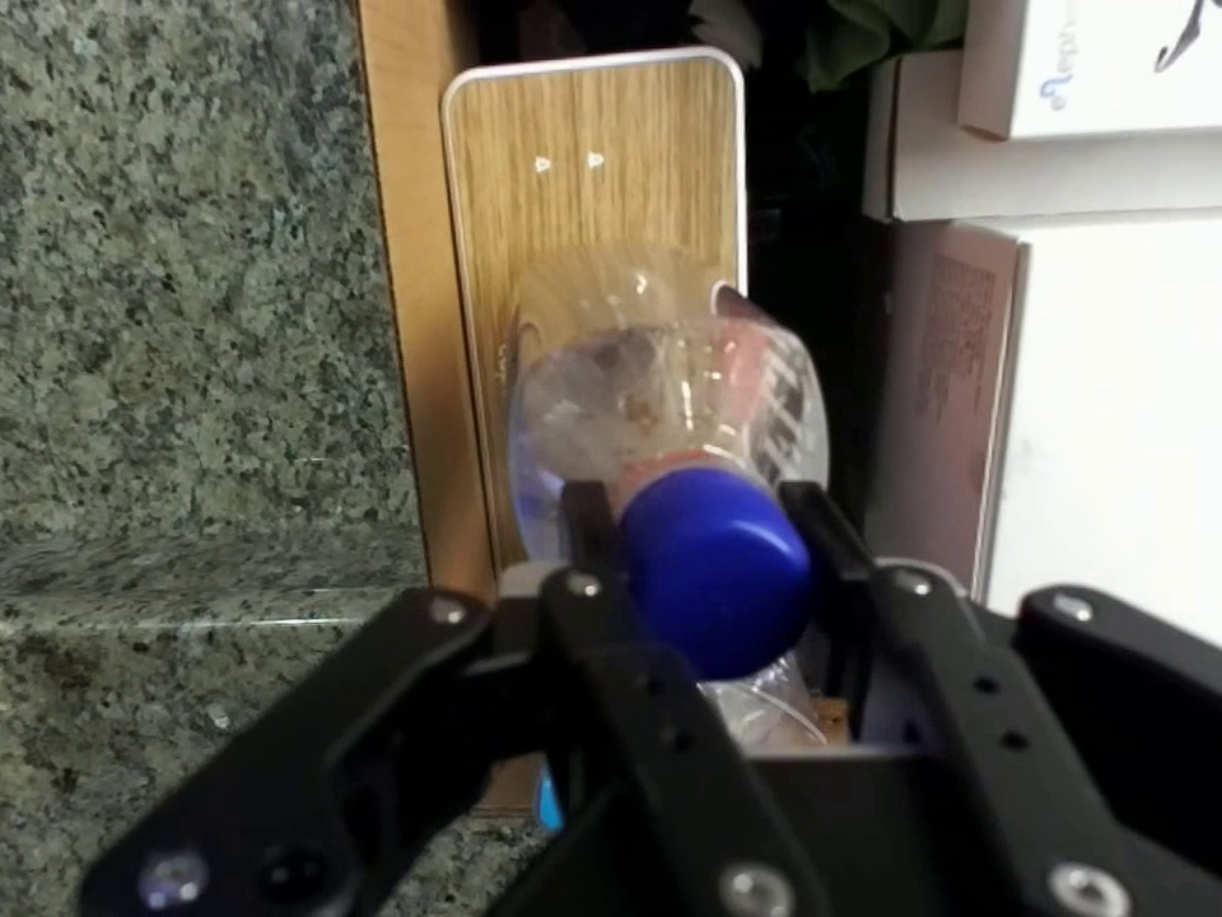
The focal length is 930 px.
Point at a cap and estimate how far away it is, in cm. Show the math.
Position in the image: (721, 571)
Edge pixels: (657, 479), (774, 660)
Size in pixels = sqrt((774 - 657)^2 + (660 - 479)^2) = 216 px
True size: about 3.4 cm
Distance from the camera = focal length * true size / size in pixels = 930 * 3.4 / 216 = 14.6 cm
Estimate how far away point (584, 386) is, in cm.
18.7
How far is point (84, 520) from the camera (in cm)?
54.7
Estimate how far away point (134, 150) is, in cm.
47.6
